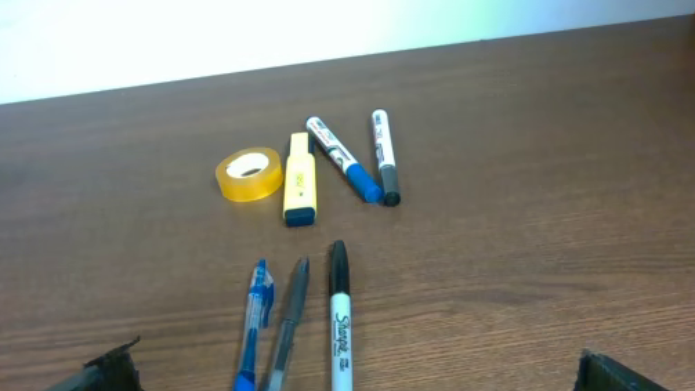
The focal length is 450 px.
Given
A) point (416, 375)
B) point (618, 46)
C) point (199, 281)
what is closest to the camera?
point (416, 375)

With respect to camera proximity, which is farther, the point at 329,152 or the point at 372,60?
the point at 372,60

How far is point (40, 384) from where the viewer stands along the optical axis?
26.4 centimetres

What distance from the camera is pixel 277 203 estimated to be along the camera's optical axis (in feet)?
1.230

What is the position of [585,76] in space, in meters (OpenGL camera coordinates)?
(0.270, 0.135, -0.502)

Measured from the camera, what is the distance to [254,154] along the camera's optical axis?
0.404 metres

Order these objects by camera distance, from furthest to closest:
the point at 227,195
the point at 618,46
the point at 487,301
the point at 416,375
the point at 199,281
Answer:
1. the point at 618,46
2. the point at 227,195
3. the point at 199,281
4. the point at 487,301
5. the point at 416,375

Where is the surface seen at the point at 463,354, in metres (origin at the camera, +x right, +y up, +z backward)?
(0.067, -0.091, -0.251)

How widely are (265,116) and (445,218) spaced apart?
0.809ft

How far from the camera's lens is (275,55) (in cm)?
59.4

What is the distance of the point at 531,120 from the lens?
0.439 metres

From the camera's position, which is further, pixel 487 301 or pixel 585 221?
pixel 585 221

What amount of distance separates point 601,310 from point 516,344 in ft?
0.199

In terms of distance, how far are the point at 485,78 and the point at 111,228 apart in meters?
0.418

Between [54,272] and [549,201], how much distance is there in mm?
381

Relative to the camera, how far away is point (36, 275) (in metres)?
0.337

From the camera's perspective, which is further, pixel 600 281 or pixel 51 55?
pixel 51 55

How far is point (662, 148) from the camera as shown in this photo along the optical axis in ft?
1.262

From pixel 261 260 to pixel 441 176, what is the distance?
167mm

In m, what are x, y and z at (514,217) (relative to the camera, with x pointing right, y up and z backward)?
(0.127, -0.017, -0.334)

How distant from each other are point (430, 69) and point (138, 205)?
1.188ft

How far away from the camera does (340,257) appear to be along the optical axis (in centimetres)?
30.8

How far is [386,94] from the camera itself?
0.509 meters
